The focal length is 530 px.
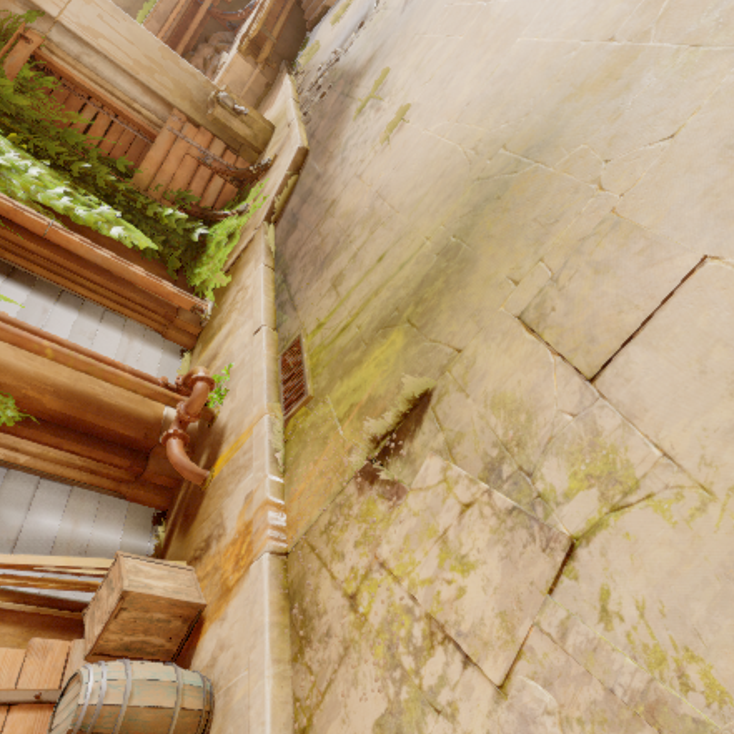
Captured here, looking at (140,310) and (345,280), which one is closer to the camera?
(345,280)

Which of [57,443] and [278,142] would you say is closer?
[57,443]

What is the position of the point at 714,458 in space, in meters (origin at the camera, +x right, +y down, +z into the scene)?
(1.44, 0.38, 2.04)

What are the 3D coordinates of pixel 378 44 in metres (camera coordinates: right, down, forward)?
(0.24, -5.26, 8.73)

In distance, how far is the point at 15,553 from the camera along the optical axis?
4957 millimetres

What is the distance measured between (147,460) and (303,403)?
2.20m

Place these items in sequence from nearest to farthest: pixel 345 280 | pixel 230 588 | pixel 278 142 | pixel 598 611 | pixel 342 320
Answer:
pixel 598 611, pixel 230 588, pixel 342 320, pixel 345 280, pixel 278 142

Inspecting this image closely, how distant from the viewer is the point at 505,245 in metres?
3.77

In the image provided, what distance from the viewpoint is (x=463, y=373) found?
352cm

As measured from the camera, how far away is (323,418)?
4684 millimetres

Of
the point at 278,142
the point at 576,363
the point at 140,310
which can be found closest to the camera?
the point at 576,363

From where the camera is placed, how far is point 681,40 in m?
3.25

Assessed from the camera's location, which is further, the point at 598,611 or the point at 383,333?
the point at 383,333

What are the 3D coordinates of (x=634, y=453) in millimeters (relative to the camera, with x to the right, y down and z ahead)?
(1241, 399, 2321)

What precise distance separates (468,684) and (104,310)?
7.07 meters

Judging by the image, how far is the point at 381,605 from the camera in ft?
10.4

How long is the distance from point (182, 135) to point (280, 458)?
7889mm

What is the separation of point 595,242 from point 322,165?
588 cm

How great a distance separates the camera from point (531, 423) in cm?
287

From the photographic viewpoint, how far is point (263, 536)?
423 centimetres

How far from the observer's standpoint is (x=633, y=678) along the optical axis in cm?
193

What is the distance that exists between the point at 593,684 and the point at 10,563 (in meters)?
4.36

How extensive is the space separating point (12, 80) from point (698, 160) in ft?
32.7
